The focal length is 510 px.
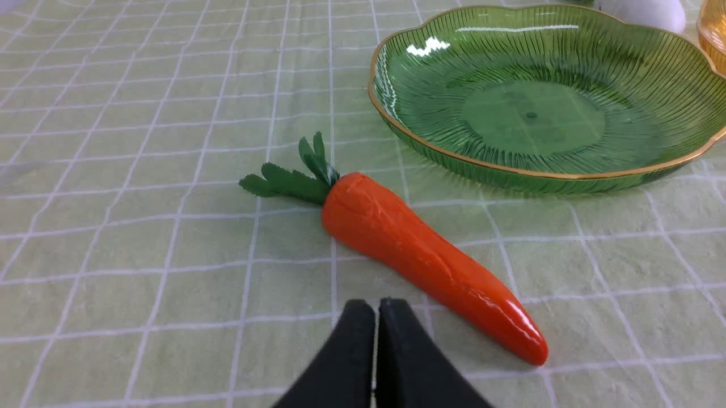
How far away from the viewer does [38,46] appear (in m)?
0.531

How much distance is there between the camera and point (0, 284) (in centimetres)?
29.2

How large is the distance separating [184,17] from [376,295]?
44.9cm

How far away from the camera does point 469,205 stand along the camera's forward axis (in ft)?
1.056

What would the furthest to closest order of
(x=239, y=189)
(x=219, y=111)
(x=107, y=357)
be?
(x=219, y=111)
(x=239, y=189)
(x=107, y=357)

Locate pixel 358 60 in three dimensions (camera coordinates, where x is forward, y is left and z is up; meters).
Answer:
(0.479, 0.006, 0.140)

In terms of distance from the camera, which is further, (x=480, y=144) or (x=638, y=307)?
(x=480, y=144)

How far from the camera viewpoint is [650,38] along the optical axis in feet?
1.335

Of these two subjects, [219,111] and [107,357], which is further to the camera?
[219,111]

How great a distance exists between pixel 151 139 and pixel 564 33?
349 mm

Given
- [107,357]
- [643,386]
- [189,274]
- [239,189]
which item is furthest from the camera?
[239,189]

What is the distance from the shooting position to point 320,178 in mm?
330

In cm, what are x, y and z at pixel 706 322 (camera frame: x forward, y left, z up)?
(25.3, -16.8, -5.6)

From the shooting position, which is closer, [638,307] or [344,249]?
[638,307]

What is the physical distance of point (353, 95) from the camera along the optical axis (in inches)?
16.99

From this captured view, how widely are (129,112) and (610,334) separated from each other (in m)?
0.388

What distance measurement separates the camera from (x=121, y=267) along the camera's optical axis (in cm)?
29.7

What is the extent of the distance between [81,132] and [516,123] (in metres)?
0.339

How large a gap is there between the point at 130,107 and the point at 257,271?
0.756 feet

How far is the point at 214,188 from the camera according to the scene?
34.6 centimetres

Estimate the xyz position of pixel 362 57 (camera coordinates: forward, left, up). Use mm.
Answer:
(483, 3, 144)

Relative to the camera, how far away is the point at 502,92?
42.2 cm

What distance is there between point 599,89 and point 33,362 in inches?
16.83
